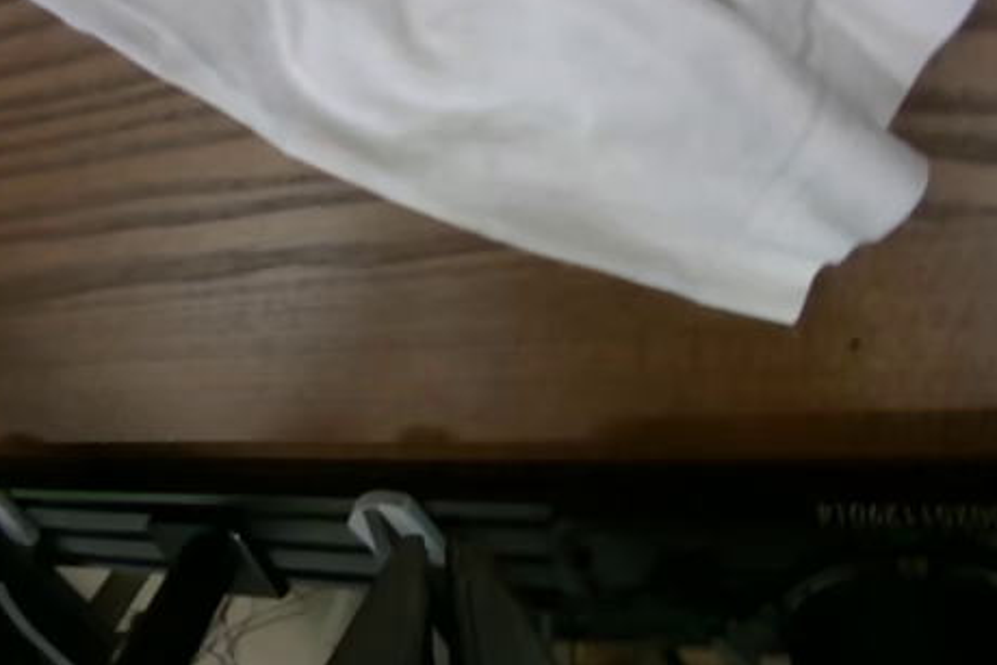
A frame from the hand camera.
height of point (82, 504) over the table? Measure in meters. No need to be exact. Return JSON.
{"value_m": 0.02}

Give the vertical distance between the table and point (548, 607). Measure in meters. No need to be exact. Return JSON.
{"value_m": 0.02}

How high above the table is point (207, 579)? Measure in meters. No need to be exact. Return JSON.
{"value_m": 0.04}

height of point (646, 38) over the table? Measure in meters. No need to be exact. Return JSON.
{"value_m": 0.00}

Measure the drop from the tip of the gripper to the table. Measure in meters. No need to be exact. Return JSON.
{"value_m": 0.11}

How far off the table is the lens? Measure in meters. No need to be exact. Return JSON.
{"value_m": 0.16}

